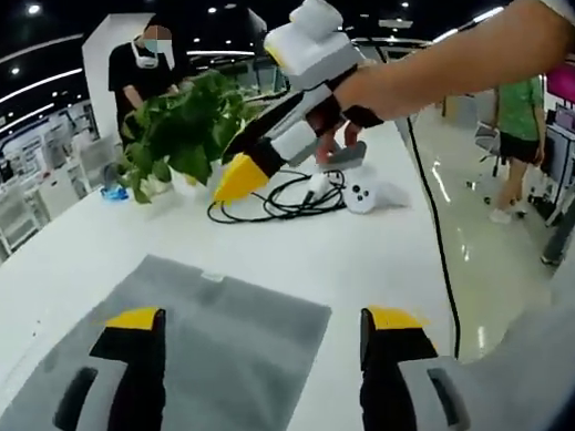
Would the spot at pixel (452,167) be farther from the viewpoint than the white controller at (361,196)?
yes

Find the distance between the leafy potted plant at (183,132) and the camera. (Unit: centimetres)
45.6

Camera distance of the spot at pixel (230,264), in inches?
14.4

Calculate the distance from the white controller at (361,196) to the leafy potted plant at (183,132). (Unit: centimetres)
39.9

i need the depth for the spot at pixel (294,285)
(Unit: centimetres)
31.6

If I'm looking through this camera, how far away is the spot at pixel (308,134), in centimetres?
16.3

